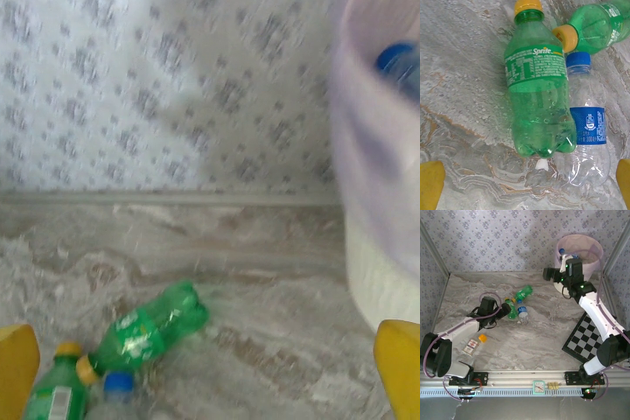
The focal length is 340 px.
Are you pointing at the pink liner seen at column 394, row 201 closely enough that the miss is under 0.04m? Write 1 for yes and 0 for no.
0
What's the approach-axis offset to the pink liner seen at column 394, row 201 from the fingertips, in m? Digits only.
0.093
